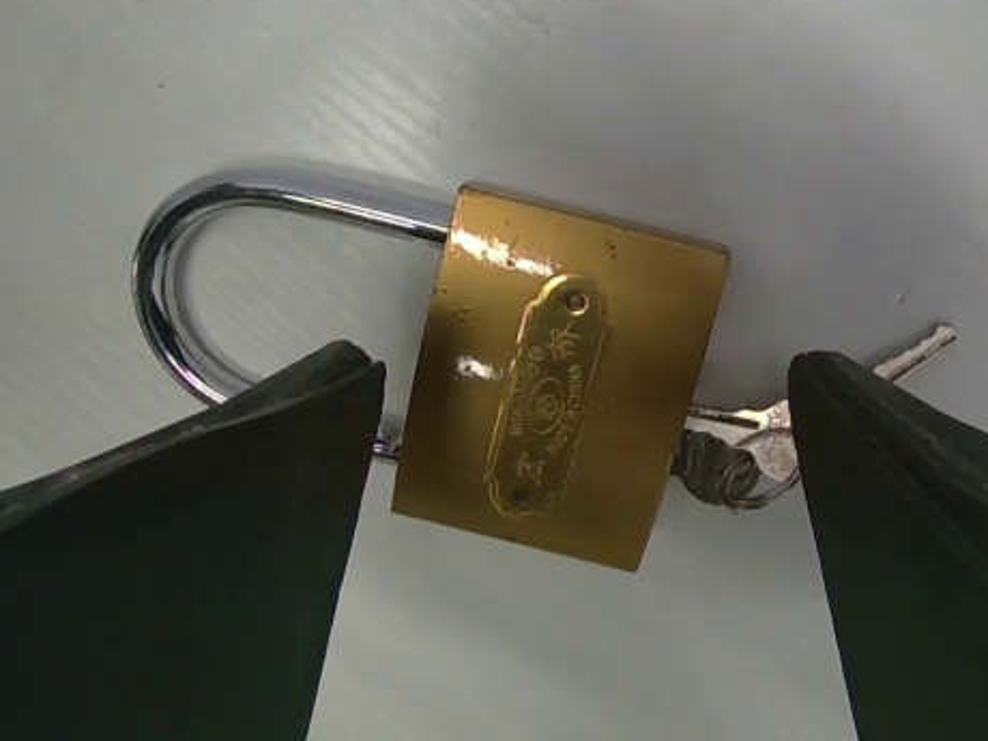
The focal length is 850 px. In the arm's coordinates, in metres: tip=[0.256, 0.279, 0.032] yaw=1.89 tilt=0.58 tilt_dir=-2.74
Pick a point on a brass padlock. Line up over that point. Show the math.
Brass padlock: pixel (570, 323)
Where the gripper would land: (583, 351)
Offset right in the image: about -0.003 m
Offset up in the image: about 0.005 m
Image right, in the arm's axes = (cos(yaw), sin(yaw)) = (cos(1.89), sin(1.89)) = (-0.314, 0.949)
Image up, in the arm's axes = (-sin(yaw), cos(yaw)) = (-0.949, -0.314)
Move = offset right * image right + offset up * image up = -0.003 * (-0.314, 0.949) + 0.005 * (-0.949, -0.314) = (-0.004, -0.004) m
Goal = tip + move = (0.256, 0.279) + (-0.004, -0.004) = (0.252, 0.275) m
Length of the move = sqrt((-0.004)^2 + (-0.004)^2) = 0.006 m
Lined up to begin with (within 0.02 m)? 0.006 < 0.02, so yes
